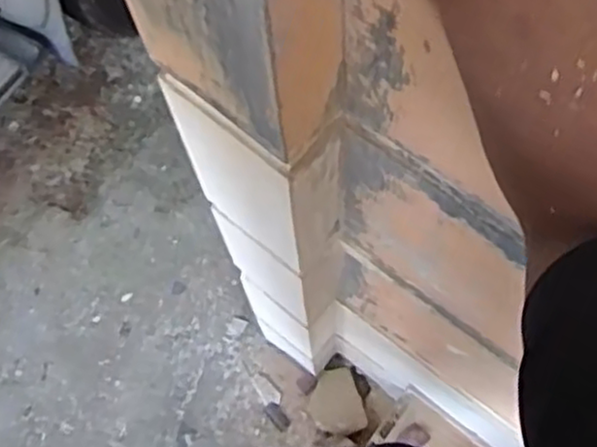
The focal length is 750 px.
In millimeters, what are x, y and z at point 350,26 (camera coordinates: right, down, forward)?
(37, -139, 530)

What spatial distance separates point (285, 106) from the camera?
559mm

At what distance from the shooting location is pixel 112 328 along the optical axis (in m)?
2.020

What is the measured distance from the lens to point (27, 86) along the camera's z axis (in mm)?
2230

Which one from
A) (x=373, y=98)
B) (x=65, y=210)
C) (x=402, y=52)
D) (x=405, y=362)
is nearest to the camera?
(x=402, y=52)

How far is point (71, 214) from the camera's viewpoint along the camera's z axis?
209.9 centimetres

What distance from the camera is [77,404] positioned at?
1966 mm

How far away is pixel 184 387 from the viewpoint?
195.9cm

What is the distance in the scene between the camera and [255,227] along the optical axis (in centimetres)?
102.6

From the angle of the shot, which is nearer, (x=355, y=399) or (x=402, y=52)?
(x=402, y=52)

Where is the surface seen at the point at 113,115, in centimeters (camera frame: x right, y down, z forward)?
(-52.7, -30.7, 216.6)

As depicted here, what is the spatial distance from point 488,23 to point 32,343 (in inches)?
75.48

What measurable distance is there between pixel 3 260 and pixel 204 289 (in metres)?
0.557

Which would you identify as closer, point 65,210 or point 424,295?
point 424,295

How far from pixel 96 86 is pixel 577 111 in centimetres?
205.2

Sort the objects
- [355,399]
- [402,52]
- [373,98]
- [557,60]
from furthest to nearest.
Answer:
[355,399], [373,98], [402,52], [557,60]

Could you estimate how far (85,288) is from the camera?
2.043m

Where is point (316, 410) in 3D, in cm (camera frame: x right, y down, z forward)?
(4.7, 47.3, 189.7)

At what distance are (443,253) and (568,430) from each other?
0.615 meters

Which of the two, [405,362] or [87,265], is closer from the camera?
[405,362]

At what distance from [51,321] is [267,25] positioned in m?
1.734

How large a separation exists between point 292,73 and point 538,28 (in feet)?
0.852

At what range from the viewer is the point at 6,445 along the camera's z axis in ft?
6.342
